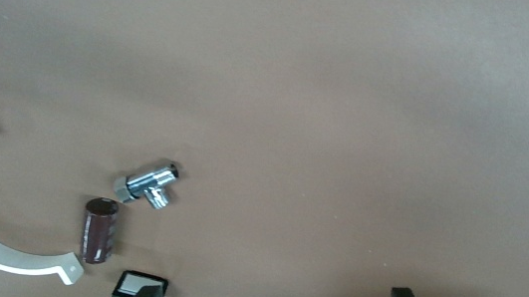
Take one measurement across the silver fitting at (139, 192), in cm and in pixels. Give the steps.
True span ≈ 5.6 cm
Endpoints: (119, 199), (176, 180)
Apparent span = √((176 − 119)² + (199 − 180)²) = 60 px
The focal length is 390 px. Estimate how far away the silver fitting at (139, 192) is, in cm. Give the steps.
Distance = focal length × true span / apparent span = 390 × 5.6 / 60 = 36.4 cm
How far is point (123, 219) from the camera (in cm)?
39.5
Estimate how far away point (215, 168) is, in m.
0.375
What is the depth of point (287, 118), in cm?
35.7
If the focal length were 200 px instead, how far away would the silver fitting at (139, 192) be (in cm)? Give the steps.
Distance = focal length × true span / apparent span = 200 × 5.6 / 60 = 18.7 cm
